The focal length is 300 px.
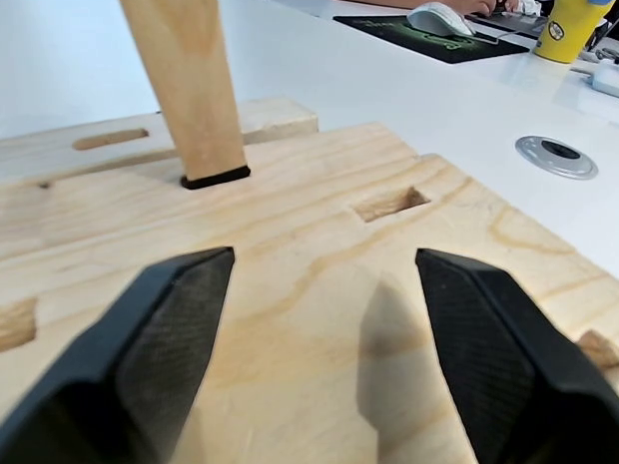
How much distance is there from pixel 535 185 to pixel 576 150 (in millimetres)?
84

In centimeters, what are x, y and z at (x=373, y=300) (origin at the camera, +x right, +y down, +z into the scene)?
(2.2, 2.3, 10.0)

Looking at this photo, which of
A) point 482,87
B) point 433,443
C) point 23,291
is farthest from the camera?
point 482,87

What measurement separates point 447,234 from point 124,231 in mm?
125

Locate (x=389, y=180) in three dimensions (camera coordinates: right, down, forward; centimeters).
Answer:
(3.8, -2.4, 14.4)

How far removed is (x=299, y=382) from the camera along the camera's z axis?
0.273 ft

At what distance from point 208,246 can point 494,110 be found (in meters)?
0.282

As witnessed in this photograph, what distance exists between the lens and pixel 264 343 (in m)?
0.091

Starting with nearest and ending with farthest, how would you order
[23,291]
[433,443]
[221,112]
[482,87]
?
[433,443] < [23,291] < [221,112] < [482,87]

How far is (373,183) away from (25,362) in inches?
5.37

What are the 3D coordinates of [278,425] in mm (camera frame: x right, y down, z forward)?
(-8, 50, 76)

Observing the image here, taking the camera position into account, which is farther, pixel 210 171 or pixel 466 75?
pixel 466 75

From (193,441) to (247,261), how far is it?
2.16 inches

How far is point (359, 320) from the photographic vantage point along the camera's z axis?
95 millimetres

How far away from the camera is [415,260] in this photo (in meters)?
0.103

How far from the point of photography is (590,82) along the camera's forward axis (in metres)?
0.408

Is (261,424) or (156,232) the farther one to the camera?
(156,232)

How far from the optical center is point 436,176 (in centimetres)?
14.7

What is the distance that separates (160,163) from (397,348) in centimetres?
13.4

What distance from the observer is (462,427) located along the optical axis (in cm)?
7.1

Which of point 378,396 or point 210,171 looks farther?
point 210,171

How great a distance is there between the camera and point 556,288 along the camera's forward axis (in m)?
0.102

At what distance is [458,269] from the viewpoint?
7.4cm
